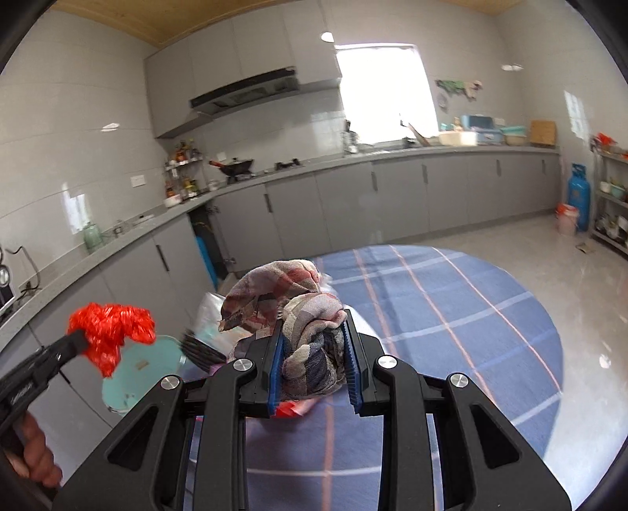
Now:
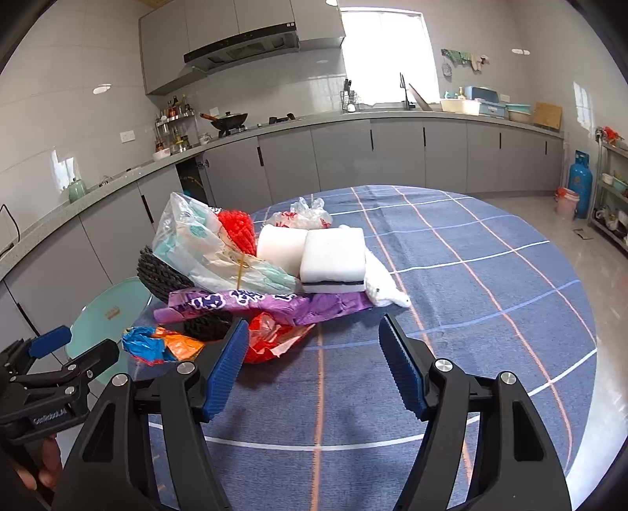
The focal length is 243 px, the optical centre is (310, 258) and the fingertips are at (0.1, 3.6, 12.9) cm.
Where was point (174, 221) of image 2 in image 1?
[213, 317]
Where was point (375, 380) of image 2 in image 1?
[368, 427]
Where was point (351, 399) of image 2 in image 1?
[351, 441]
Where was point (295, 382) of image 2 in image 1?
[311, 429]
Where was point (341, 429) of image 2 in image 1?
[344, 461]
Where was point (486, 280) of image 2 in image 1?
[464, 341]
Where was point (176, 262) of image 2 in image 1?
[215, 345]
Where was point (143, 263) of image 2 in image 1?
[186, 342]
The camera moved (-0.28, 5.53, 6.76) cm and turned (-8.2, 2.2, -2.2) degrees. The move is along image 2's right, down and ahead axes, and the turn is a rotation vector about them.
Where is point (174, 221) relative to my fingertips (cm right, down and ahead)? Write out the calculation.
In image 1: (213, 317)
Lens distortion: too large to triangulate
Depth ~ 18.0 cm
Right of the camera ~ -11.5 cm
Down from the camera ~ -3.1 cm
From the fingertips = (right, down, depth) - fingertips = (-11.5, -3.1, 18.0) - (0.1, 3.6, 12.9) = (-11.6, -6.7, 5.1) cm
Between the fingers? no
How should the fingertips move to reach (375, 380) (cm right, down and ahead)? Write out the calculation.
In image 1: (368, 427)
Lens distortion: too large to triangulate
Depth ~ 15.9 cm
Right of the camera ~ 4.8 cm
Down from the camera ~ 9.0 cm
From the fingertips = (right, down, depth) - fingertips = (4.8, 9.0, 15.9) - (0.1, 3.6, 12.9) = (4.7, 5.4, 3.0) cm
Between the fingers? no
